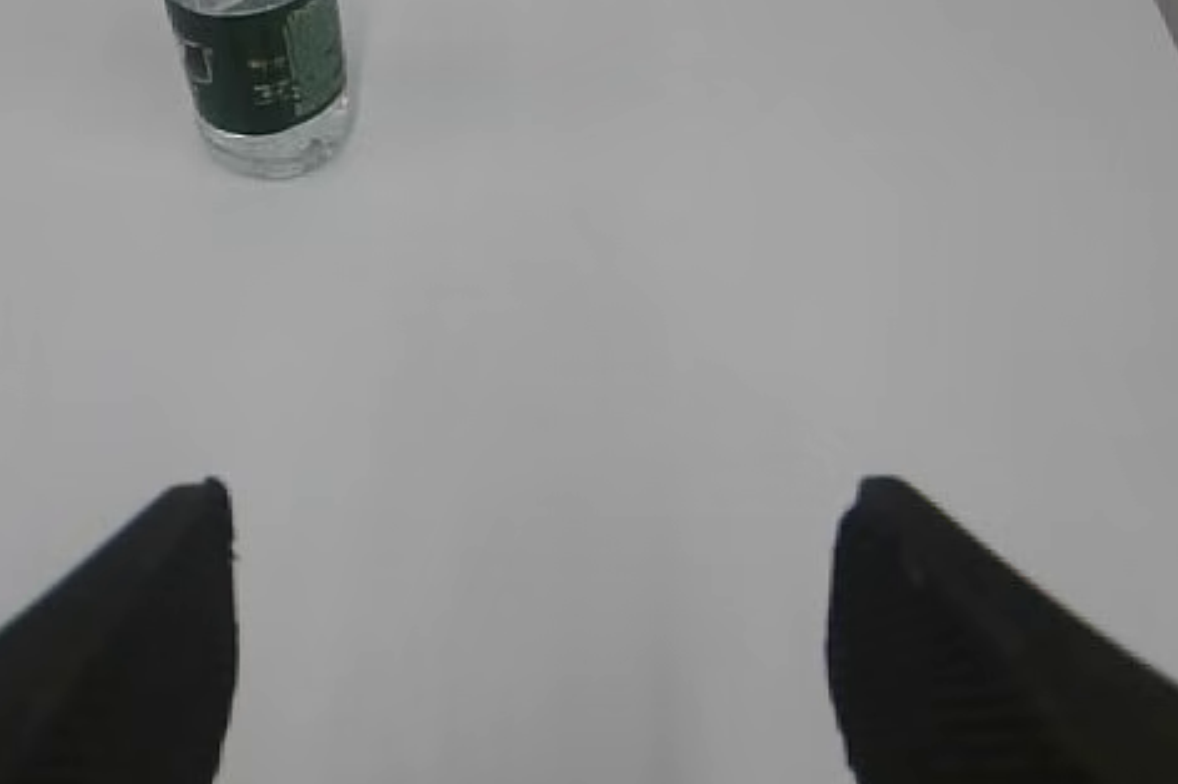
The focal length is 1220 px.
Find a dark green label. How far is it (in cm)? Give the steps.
Position in the image: (268, 71)
Endpoints: (178, 39), (334, 4)
Size in pixels = sqrt((334 - 178)^2 + (39 - 4)^2) = 160 px
Real size: about 5.3 cm
Distance = focal length * real size / size in pixels = 1220 * 5.3 / 160 = 40.4 cm
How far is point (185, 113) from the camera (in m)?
0.470
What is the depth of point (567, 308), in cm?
41.8
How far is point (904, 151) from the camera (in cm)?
47.6
